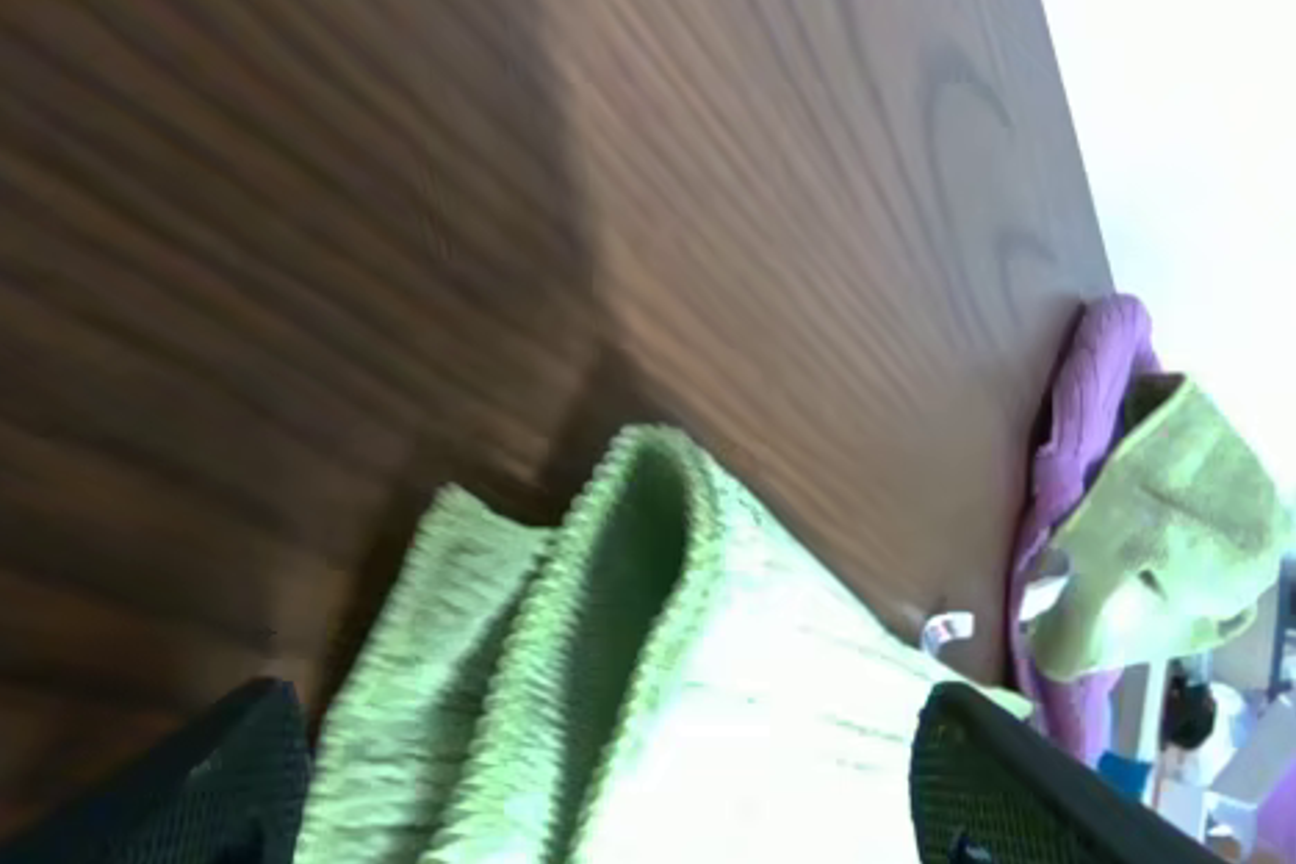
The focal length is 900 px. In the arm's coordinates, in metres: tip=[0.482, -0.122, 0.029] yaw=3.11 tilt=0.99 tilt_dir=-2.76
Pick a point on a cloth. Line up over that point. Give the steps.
Cloth: pixel (1175, 533)
Where the gripper would land: (375, 646)
Error right in the picture ≈ 0.410 m
Error up in the picture ≈ -0.060 m, after correcting for the viewing angle (in raw pixels, the point is above the landing spot)
Picture right, in the arm's axes = (cos(yaw), sin(yaw)) = (cos(3.11), sin(3.11)) = (-1.000, 0.032)
Picture up, in the arm's axes = (-sin(yaw), cos(yaw)) = (-0.032, -1.000)
Move = error right × picture right + error up × picture up = 0.410 × (-1.000, 0.032) + (-0.060) × (-0.032, -1.000) = (-0.408, 0.073) m
New position = tip + move = (0.482, -0.122) + (-0.408, 0.073) = (0.074, -0.049) m
Length of the move = √((-0.408)² + 0.073²) = 0.414 m
Already lined up (within 0.02 m)? 0.414 ≥ 0.02, so no
